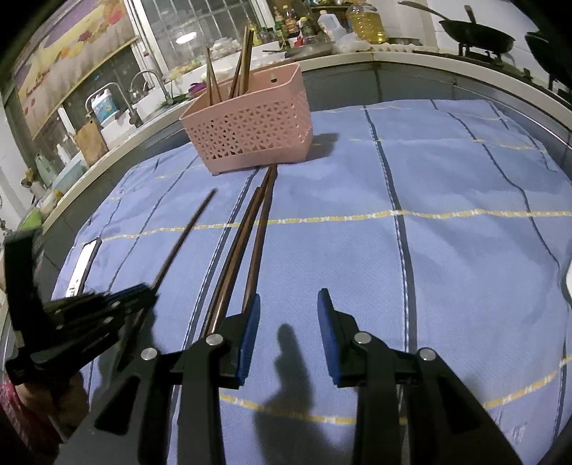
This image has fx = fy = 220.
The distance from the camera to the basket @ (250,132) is 24.0 centimeters.
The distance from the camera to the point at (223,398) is 12.0 centimeters.
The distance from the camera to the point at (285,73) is 24.1 centimeters.
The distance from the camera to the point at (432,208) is 16.4 centimeters.
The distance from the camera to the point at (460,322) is 10.3 centimeters.
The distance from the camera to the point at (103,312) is 12.5 centimeters.
